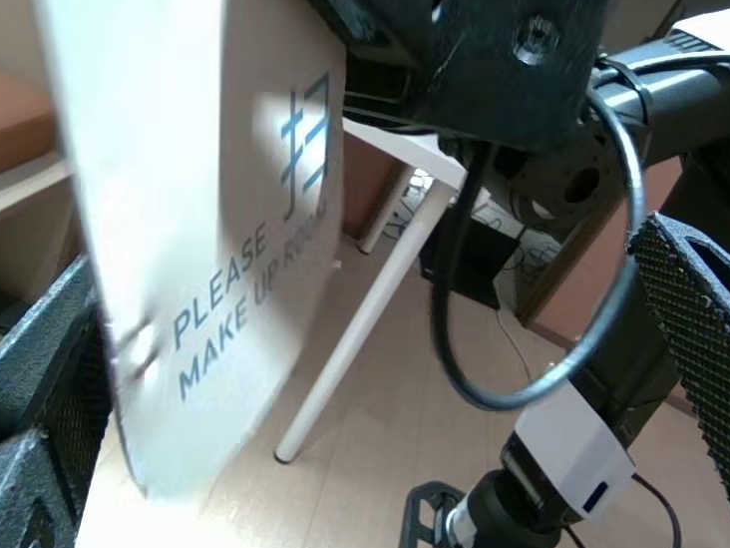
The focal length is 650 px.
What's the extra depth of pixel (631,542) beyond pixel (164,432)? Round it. ~157 cm.
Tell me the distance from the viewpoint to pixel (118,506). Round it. ~108 cm.
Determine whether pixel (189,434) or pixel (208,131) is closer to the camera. Pixel (208,131).
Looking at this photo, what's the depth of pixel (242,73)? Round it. ~9 cm.
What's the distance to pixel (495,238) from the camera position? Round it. ~255 cm.
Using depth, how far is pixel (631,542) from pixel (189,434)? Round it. ~183 cm.
